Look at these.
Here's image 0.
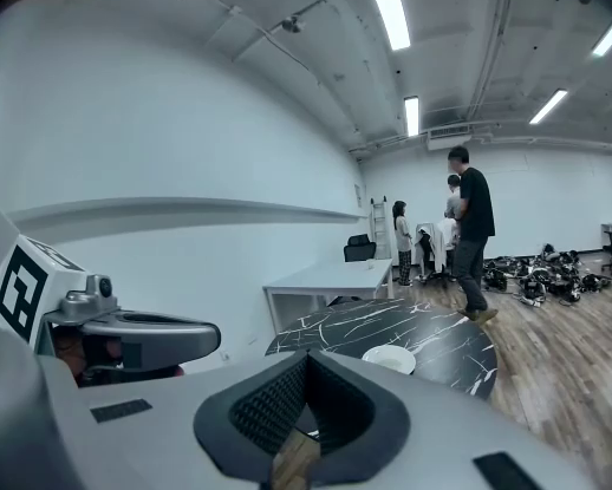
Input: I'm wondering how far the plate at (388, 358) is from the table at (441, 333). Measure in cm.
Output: Straight-line distance, the table at (441, 333) to the plate at (388, 358): 23.2 cm.
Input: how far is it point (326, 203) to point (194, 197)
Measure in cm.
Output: A straight line from point (326, 203) to point (194, 197) would be 185.5 cm long.
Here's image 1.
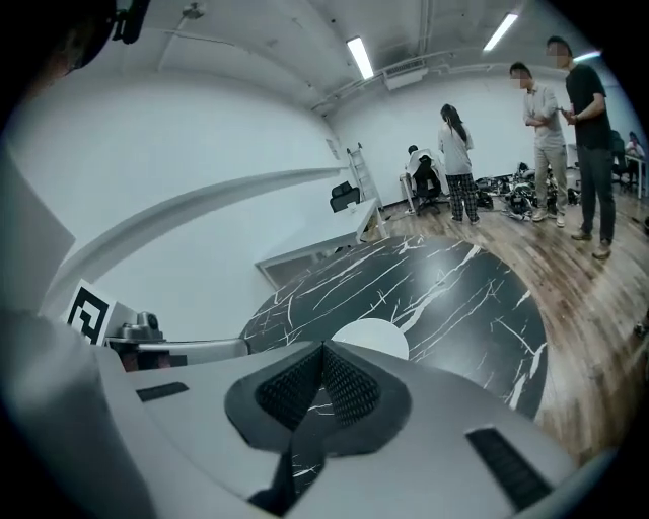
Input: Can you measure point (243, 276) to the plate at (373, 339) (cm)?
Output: The segment joining point (243, 276) and the plate at (373, 339) has a length of 123.1 cm.
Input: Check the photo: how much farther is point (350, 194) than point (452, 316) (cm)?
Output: Along the optical axis, point (350, 194) is offset behind point (452, 316) by 190.1 cm.
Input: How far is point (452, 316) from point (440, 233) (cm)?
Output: Taking depth into account, point (452, 316) and point (440, 233) are 202.5 cm apart.
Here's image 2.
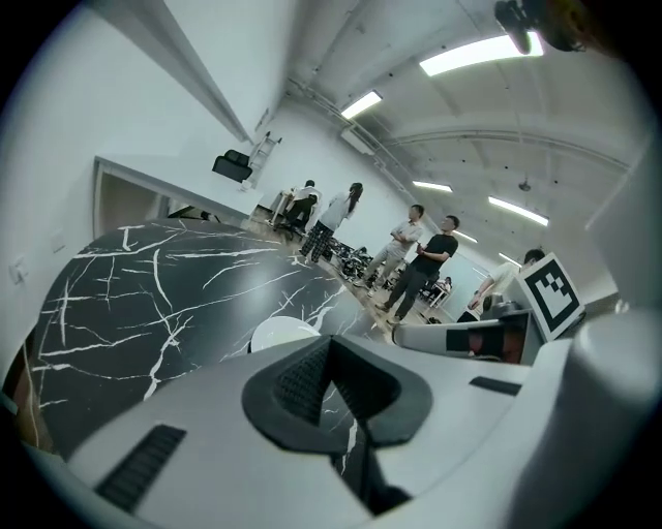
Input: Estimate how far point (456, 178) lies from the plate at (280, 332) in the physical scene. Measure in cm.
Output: As the crow flies, the plate at (280, 332) to point (456, 178) is 517.5 cm.
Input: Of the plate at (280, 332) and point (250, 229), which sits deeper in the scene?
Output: Between the plate at (280, 332) and point (250, 229), the one lying at greater depth is point (250, 229).
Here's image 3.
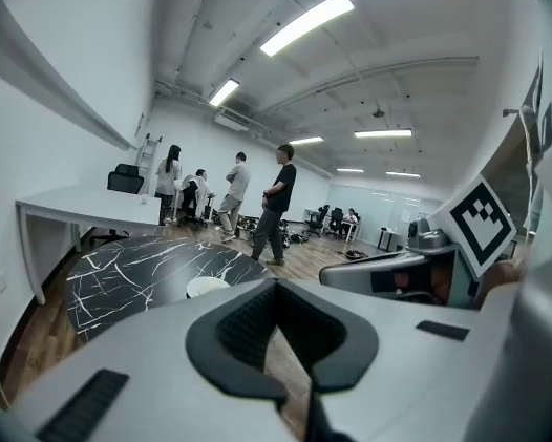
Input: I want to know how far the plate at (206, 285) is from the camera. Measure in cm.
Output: The plate at (206, 285) is at a depth of 52.9 cm.
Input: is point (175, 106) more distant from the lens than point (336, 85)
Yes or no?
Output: Yes.
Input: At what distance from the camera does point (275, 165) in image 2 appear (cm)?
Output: The camera is separated from point (275, 165) in image 2 by 347.0 cm.
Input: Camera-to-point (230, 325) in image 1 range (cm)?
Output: The camera sees point (230, 325) in image 1 at a depth of 102.6 cm.
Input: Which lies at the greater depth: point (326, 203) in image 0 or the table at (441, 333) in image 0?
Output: Of the two, point (326, 203) in image 0 and the table at (441, 333) in image 0, the farther is point (326, 203) in image 0.
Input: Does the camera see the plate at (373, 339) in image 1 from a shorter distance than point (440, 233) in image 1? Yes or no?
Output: Yes.
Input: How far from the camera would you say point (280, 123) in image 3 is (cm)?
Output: The camera sees point (280, 123) in image 3 at a depth of 450.7 cm.
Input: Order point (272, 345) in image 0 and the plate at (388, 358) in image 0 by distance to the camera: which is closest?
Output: The nearer to the camera, of point (272, 345) in image 0 and the plate at (388, 358) in image 0, is the plate at (388, 358) in image 0.
